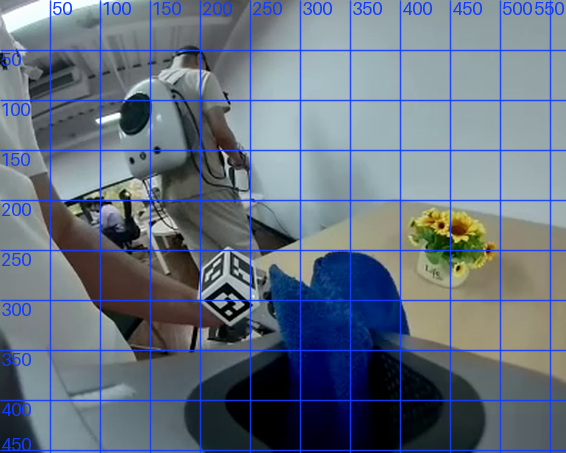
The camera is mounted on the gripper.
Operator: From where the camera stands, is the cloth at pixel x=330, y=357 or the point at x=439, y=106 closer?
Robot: cloth at pixel x=330, y=357
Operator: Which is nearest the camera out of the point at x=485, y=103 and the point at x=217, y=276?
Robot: point at x=217, y=276
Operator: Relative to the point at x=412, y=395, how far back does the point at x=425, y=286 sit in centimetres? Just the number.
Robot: 37.3
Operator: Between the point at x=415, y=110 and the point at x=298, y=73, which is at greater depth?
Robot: point at x=298, y=73
